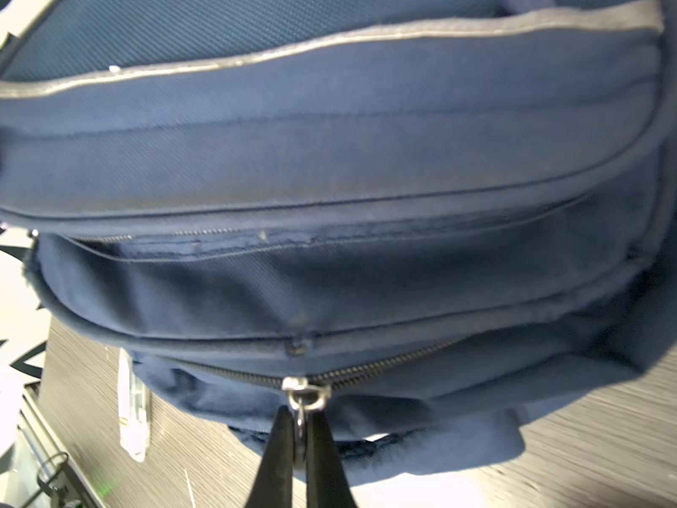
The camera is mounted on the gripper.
1. Say the depth of the surface at <301, 210>. Report lengths in cm.
7.1
2. Tell me: the surface at <555, 475> or the surface at <60, 240>, which is nearer the camera?
surface at <60, 240>
3. Say which is more distant from the camera: the surface at <131, 55> or the surface at <6, 263>.
surface at <6, 263>
4. Depth to the surface at <476, 162>, please. Report lengths in cm.
7.6
5. camera to the surface at <183, 189> distance pls
Report lengths in cm.
7.3
